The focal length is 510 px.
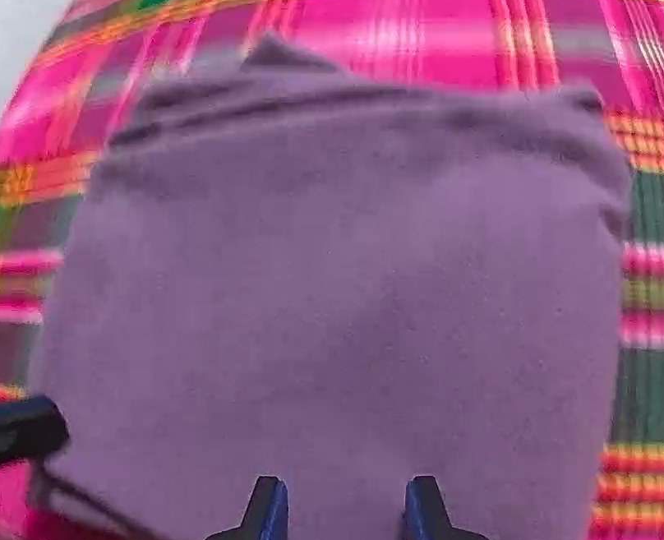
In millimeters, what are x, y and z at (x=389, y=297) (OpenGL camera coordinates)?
(16, -7, -138)

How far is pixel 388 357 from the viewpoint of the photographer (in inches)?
5.28

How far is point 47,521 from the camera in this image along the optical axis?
0.185 m

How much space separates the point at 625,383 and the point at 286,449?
0.115 meters

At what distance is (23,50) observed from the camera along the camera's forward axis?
1065 millimetres

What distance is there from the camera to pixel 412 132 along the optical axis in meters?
0.152

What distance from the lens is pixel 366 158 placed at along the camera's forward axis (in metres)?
0.154

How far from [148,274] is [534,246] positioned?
0.418ft

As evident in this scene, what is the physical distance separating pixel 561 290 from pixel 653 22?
19.6 cm

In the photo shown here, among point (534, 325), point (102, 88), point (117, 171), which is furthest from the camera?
point (102, 88)

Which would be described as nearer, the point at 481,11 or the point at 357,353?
the point at 357,353

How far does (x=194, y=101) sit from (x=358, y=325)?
0.406 feet

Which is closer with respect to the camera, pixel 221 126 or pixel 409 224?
pixel 409 224

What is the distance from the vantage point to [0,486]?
0.657ft

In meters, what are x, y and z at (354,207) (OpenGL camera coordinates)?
(0.007, 0.019, -0.151)

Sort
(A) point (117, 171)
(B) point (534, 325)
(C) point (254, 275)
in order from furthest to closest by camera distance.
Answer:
(A) point (117, 171), (C) point (254, 275), (B) point (534, 325)

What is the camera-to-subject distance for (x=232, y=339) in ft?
0.499

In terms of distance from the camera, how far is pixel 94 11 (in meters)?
0.356

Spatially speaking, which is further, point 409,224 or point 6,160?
point 6,160

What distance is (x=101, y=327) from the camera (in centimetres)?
17.4

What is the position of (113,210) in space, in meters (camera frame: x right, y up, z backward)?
(-0.087, 0.027, -0.190)

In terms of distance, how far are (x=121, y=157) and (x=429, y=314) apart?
0.469 ft

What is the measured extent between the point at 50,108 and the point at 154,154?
0.192 m
